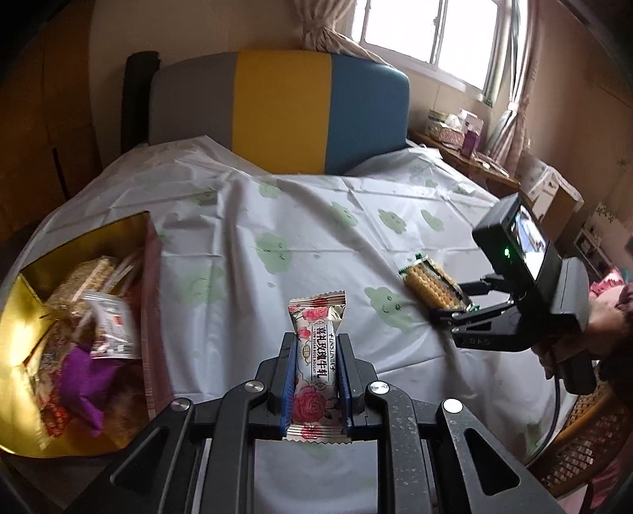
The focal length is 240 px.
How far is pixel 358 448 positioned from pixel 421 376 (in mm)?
90

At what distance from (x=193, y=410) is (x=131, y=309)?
173 mm

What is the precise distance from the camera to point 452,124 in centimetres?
93.9

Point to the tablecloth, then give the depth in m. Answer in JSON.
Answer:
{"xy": [300, 221], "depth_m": 0.341}

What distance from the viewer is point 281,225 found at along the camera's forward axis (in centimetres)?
32.8

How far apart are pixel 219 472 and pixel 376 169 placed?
3.302 ft

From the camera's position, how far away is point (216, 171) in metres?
0.477

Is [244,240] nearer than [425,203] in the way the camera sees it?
Yes

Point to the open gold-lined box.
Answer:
(52, 272)

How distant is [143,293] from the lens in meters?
0.160

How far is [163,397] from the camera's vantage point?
0.128 metres

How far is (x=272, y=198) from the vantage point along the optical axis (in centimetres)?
37.3

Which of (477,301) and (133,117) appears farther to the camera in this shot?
(133,117)

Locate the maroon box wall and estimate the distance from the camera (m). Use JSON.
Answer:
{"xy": [152, 276], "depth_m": 0.195}

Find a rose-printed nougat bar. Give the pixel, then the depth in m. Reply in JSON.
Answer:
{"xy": [316, 363], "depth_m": 0.103}

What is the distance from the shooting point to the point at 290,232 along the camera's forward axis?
319 mm

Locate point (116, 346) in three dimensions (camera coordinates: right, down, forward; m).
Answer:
(-0.146, 0.052, 0.130)

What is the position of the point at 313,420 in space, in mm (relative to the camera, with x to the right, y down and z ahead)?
(-1, 58, 86)

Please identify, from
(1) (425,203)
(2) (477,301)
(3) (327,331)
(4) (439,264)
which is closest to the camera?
(3) (327,331)

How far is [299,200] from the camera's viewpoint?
38.2 centimetres

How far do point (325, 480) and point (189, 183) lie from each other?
0.493 metres
